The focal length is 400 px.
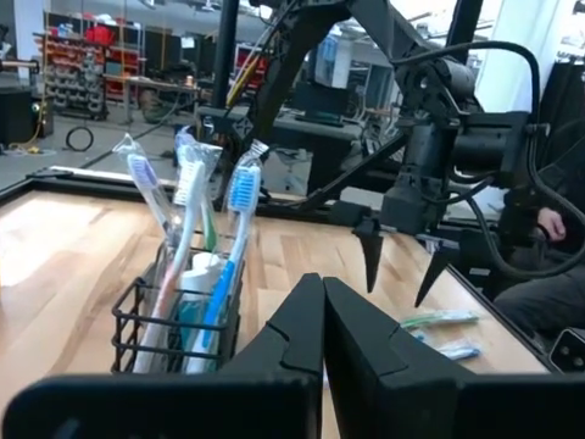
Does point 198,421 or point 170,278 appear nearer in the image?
point 198,421

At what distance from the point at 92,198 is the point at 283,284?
0.42 metres

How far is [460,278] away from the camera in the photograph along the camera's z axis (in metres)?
0.62

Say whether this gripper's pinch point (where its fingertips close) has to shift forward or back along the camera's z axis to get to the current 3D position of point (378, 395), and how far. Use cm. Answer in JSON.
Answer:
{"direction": "back", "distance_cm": 4.9}

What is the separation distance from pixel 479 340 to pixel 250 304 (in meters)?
0.28

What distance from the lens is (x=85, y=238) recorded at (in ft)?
1.82

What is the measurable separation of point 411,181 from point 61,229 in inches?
19.35

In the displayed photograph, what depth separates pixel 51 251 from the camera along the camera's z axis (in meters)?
0.50

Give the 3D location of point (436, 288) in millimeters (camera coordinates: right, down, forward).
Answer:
(211, 101, 580)

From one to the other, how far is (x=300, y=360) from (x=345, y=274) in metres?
0.53

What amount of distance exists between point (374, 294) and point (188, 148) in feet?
1.18

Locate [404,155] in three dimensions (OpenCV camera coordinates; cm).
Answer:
(12.7, -7.3, 45.2)

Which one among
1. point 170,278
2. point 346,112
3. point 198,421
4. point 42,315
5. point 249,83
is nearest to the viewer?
point 198,421

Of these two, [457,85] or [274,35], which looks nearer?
[457,85]

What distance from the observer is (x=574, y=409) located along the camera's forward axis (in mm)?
36

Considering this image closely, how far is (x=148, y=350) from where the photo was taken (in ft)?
0.80

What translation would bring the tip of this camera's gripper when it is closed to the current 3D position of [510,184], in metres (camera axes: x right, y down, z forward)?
(0.212, -0.055, 0.293)

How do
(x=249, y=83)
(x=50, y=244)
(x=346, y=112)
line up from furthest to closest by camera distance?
(x=346, y=112) → (x=249, y=83) → (x=50, y=244)

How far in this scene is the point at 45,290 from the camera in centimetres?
42.2

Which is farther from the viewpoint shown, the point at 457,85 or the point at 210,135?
the point at 210,135

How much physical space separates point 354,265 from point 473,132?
0.908 feet

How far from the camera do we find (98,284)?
0.45 metres

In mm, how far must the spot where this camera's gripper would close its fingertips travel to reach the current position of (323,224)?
661

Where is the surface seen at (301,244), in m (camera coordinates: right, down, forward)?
(0.015, 0.042, 0.658)

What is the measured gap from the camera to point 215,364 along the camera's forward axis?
0.922ft

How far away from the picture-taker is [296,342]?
0.223 feet

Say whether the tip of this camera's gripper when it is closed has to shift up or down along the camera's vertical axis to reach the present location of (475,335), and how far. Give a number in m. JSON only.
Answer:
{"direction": "down", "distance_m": 0.120}
